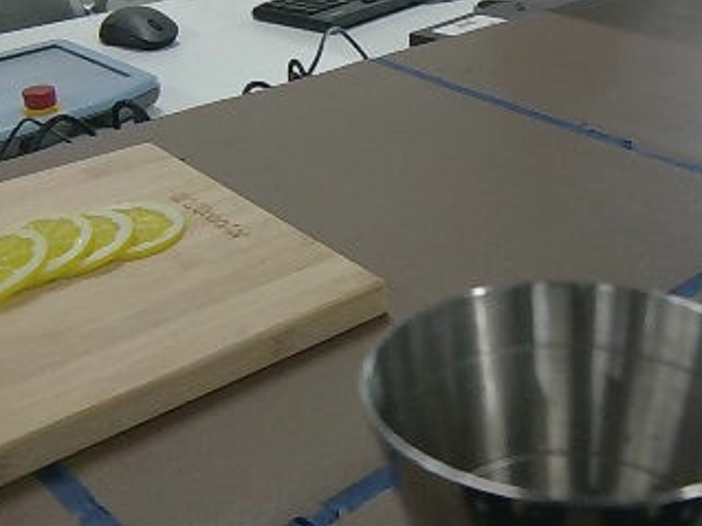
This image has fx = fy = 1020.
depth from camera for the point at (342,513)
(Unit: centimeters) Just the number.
36.6
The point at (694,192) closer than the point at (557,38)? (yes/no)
Yes
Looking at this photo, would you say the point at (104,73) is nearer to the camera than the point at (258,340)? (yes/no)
No
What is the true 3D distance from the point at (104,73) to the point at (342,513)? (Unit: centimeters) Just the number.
80.0
